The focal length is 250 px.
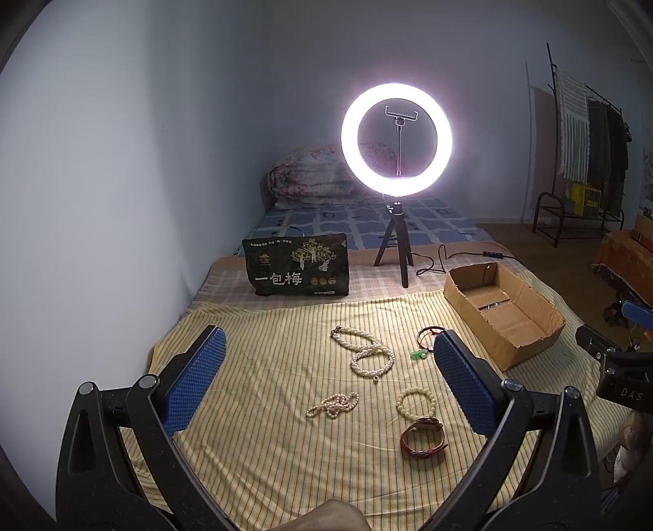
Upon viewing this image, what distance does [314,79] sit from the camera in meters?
1.42

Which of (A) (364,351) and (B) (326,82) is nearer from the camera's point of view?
(A) (364,351)

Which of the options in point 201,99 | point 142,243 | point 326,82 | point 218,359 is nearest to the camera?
point 218,359

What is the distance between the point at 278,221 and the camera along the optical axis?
1177mm

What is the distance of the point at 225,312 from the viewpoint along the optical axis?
53.3cm

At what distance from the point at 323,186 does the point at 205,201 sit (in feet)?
2.41

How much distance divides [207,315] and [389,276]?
0.46 meters

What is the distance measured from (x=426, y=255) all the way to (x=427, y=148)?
33.5cm

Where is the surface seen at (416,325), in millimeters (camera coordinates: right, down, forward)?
(179, 136, 466)

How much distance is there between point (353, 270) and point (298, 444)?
1.572 ft

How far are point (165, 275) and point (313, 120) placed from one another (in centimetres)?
150.4

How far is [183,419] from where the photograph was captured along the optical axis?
0.207 ft

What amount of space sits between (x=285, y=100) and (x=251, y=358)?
66.28 inches

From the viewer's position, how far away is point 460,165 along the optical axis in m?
1.70

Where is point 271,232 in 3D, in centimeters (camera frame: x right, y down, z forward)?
(-23.8, -10.8, 106.1)

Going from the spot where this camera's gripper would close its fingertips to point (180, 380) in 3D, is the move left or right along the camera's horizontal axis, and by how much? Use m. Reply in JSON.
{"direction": "left", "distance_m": 0.050}

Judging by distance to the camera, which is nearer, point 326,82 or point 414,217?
point 414,217

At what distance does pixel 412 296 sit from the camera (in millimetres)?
544

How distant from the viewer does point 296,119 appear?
5.167ft

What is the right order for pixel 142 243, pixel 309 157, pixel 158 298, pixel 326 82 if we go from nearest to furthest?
pixel 142 243 → pixel 158 298 → pixel 309 157 → pixel 326 82

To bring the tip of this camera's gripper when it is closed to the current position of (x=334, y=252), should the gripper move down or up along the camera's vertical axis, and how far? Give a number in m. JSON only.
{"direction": "up", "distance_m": 0.046}

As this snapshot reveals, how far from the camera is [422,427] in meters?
0.27

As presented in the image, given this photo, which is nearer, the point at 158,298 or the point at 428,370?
the point at 428,370

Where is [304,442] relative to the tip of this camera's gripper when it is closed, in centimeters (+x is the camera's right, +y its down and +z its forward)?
(-3.0, 21.8, 14.5)

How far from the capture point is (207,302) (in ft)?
1.83

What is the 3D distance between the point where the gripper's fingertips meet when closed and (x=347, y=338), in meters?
0.35

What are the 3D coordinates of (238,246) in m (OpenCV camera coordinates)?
(-0.349, -0.041, 0.957)
